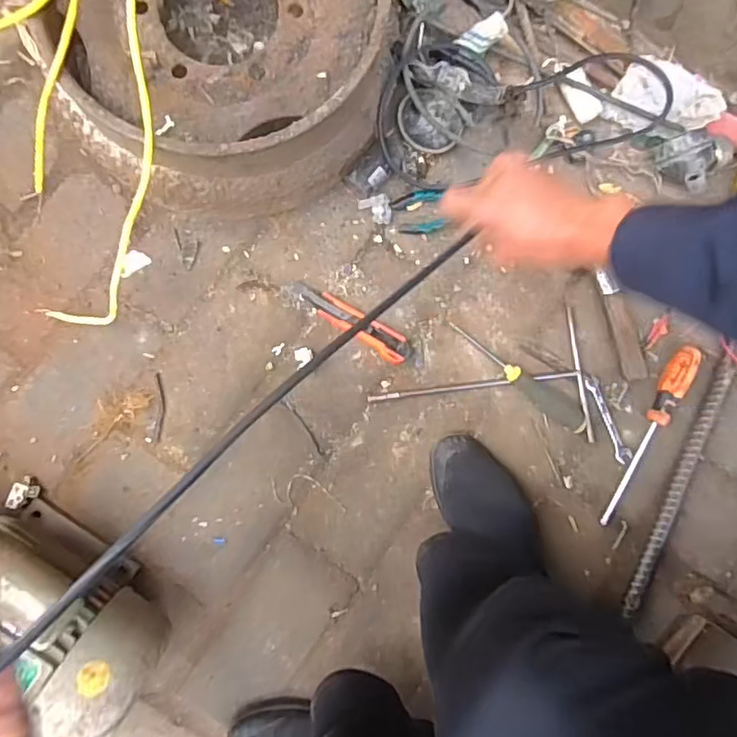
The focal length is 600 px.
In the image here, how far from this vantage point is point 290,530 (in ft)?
2.55

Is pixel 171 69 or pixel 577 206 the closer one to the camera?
pixel 577 206

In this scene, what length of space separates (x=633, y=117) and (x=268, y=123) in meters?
0.49

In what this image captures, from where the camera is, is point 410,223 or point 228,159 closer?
point 228,159

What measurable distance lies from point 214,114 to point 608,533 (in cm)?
70.9

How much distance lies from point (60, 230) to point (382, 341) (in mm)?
442

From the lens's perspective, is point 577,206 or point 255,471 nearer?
point 577,206

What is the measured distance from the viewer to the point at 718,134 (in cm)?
79.2

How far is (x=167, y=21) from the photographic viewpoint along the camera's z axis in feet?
2.49

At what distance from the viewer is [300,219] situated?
30.58 inches

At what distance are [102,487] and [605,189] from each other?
0.77 m

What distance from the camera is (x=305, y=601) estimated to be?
0.78 m

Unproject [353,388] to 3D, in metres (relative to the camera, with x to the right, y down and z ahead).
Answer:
(-0.020, 0.024, 0.782)

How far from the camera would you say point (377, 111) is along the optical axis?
2.354ft

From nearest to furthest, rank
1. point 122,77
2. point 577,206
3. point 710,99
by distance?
point 577,206
point 122,77
point 710,99

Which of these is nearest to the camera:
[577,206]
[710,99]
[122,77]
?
[577,206]

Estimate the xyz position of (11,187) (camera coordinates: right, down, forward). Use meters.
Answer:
(-0.467, -0.238, 0.755)

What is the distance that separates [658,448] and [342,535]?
42.2 centimetres

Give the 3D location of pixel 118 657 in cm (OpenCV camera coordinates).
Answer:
(-25.0, 28.7, 61.7)

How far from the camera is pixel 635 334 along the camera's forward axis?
0.79 m

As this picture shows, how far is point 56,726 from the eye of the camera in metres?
0.58

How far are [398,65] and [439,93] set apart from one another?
64 millimetres

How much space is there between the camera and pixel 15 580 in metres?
0.59
